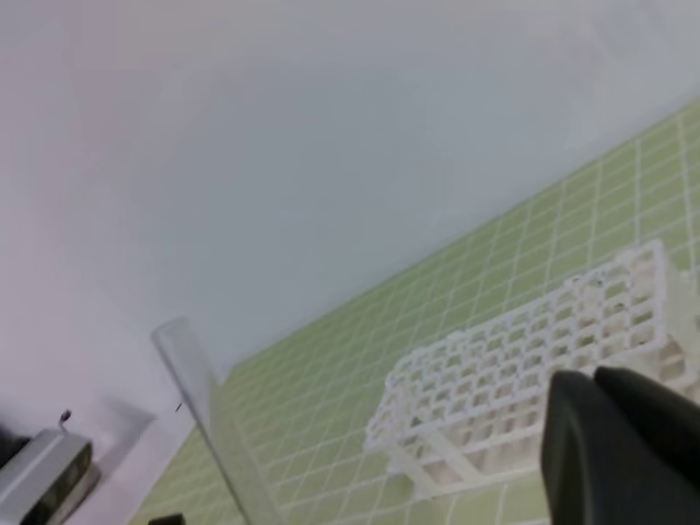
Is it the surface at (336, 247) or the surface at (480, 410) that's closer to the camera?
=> surface at (480, 410)
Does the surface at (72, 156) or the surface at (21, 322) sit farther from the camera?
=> surface at (21, 322)
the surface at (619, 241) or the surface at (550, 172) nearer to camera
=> surface at (619, 241)
